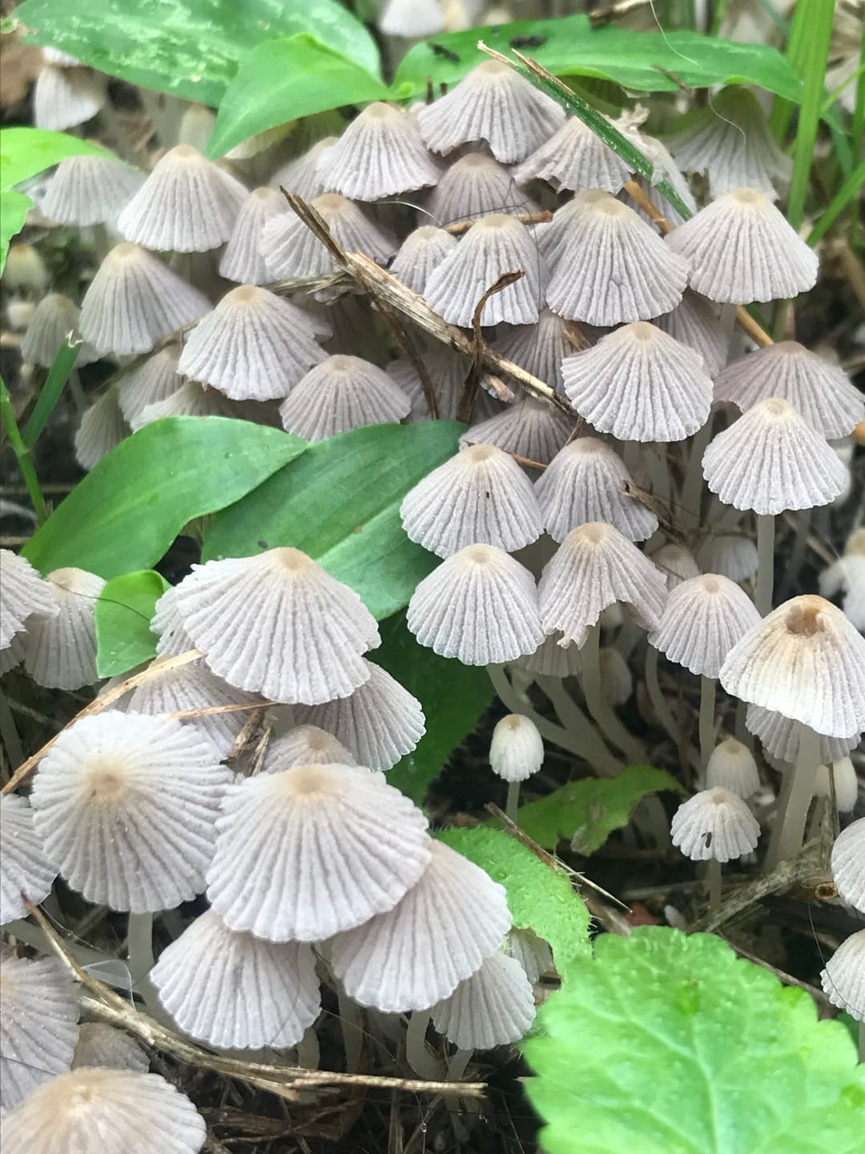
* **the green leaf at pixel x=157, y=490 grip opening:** 0.008 m
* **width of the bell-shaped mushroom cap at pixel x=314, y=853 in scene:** 0.013 m
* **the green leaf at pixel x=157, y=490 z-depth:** 0.126 m
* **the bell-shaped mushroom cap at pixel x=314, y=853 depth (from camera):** 0.094 m
